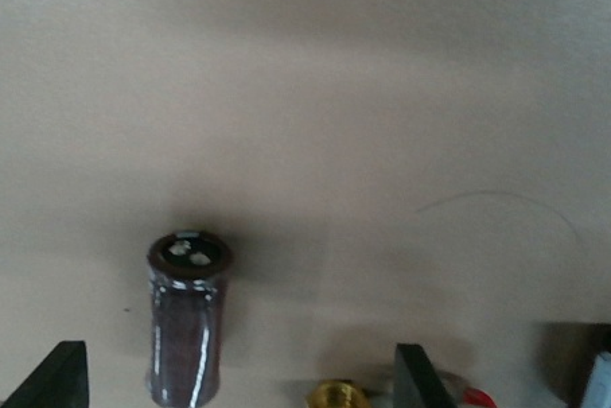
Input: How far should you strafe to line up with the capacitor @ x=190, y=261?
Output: left 18 mm
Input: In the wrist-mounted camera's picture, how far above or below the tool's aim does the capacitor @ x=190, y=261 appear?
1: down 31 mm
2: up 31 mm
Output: 2
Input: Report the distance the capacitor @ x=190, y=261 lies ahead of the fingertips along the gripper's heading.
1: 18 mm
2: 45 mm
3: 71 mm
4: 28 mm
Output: 1
